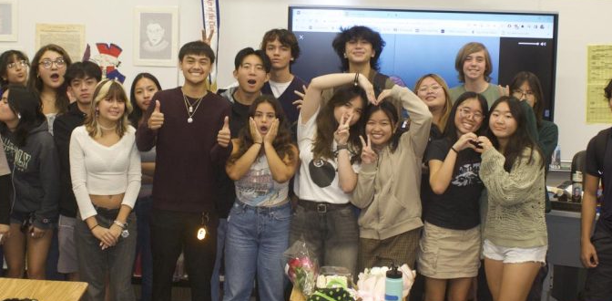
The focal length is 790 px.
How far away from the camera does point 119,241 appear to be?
3.90 metres

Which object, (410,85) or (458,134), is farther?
(410,85)

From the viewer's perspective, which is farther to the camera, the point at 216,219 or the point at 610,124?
the point at 610,124

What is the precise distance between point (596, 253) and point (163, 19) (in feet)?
11.0

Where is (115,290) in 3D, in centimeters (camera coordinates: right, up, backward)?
(-95, -70, -391)

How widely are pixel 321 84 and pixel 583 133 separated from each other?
2833 millimetres

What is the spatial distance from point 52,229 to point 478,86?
2543mm

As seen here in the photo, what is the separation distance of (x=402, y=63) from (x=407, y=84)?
0.58 feet

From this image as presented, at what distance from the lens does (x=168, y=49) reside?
578cm

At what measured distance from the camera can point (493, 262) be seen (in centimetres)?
383

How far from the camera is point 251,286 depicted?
13.2 ft

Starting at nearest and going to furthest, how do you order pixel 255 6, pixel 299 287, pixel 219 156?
pixel 299 287
pixel 219 156
pixel 255 6

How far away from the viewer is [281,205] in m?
3.93

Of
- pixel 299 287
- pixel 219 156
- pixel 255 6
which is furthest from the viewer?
pixel 255 6

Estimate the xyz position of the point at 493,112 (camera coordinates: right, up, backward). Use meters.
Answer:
(0.87, 0.18, -3.77)

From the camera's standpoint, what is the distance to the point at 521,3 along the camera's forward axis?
19.2 ft

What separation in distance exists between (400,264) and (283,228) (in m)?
0.59

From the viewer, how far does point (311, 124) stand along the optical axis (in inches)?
156

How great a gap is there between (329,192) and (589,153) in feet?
4.45

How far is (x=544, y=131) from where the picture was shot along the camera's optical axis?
4599 millimetres

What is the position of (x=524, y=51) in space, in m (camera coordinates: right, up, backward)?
(1.54, 0.70, -5.75)

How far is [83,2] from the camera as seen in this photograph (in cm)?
574

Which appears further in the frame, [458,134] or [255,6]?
[255,6]
